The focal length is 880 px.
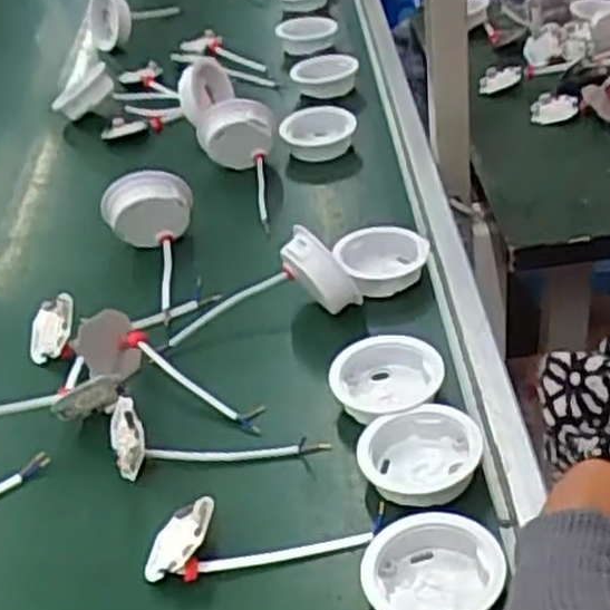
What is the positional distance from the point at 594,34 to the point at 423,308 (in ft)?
2.072

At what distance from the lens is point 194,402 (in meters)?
0.592

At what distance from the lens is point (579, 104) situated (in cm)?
96.4

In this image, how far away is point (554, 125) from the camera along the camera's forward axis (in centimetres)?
94.3

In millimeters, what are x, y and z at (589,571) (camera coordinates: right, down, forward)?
(85, 79, 253)

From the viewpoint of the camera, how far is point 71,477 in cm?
55.9

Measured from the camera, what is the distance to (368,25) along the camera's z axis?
842 millimetres

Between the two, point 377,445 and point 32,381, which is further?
point 32,381

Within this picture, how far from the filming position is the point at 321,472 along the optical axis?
541 mm

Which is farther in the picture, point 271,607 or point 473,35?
point 473,35

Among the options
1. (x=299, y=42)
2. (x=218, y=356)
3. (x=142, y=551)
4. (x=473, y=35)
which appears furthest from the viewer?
(x=473, y=35)

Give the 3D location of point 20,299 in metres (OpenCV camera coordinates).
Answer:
(-0.226, -0.003, 0.731)

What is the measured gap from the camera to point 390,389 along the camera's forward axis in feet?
1.895

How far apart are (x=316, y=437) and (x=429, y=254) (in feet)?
0.656

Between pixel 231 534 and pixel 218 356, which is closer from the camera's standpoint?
pixel 231 534

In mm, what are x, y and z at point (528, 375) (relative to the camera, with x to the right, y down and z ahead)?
(414, 130, 1607)

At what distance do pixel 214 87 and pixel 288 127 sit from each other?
0.085 meters

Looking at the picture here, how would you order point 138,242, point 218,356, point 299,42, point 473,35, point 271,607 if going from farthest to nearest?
point 473,35 → point 299,42 → point 138,242 → point 218,356 → point 271,607

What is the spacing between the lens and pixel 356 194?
0.843 metres

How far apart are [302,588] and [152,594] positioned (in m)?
0.082

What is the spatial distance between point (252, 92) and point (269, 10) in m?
0.272

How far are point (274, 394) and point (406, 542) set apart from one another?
17.0 cm

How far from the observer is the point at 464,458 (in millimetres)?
517
